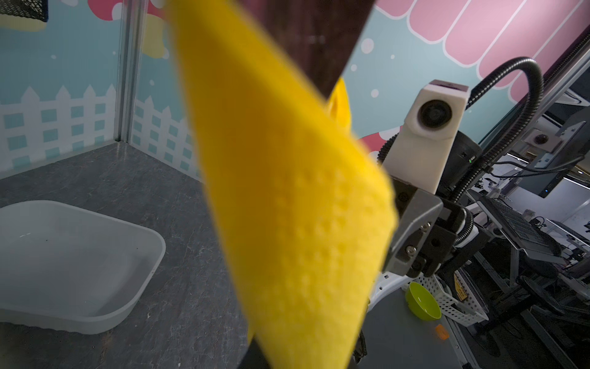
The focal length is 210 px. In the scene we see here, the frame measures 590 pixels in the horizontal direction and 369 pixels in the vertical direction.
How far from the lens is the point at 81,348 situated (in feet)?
0.979

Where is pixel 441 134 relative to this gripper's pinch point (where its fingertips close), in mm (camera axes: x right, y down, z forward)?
(105, -81, 57)

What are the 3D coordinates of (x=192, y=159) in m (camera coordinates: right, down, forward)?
(-0.369, -0.061, 0.715)

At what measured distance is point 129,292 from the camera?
1.221 feet

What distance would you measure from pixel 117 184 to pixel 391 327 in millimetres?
827

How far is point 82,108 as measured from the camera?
1.799ft

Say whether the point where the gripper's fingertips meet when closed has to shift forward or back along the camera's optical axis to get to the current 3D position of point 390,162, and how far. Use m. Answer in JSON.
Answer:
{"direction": "forward", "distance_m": 0.102}

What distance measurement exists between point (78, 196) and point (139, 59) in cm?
38.6

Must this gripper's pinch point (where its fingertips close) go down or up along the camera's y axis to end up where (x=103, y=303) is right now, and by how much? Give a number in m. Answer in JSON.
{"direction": "down", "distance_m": 0.146}

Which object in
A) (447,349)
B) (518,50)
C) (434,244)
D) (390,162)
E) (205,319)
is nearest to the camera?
(434,244)

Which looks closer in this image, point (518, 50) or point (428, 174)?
point (428, 174)

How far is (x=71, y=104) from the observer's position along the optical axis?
51.9 centimetres

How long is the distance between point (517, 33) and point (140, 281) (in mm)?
961

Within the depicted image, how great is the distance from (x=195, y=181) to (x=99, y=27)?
1.380 ft

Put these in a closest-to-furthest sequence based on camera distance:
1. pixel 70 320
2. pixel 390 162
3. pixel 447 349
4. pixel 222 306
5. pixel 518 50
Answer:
pixel 390 162 < pixel 70 320 < pixel 222 306 < pixel 518 50 < pixel 447 349

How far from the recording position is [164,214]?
53.1 cm

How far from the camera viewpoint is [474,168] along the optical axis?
0.710ft

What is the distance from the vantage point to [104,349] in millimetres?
309

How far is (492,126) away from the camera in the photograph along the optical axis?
565 mm

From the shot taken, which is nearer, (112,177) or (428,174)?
(428,174)

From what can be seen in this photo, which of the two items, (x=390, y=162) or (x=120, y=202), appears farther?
(x=120, y=202)

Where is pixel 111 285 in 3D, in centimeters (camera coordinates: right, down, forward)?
(-33.8, 17.9, 37.0)

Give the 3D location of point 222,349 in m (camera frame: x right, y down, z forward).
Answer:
(-0.139, 0.289, 0.373)

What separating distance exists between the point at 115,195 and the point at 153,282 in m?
0.248

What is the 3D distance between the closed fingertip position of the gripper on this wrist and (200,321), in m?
0.404

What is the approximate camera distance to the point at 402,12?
1.594 feet

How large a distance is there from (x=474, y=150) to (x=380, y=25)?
42.8 cm
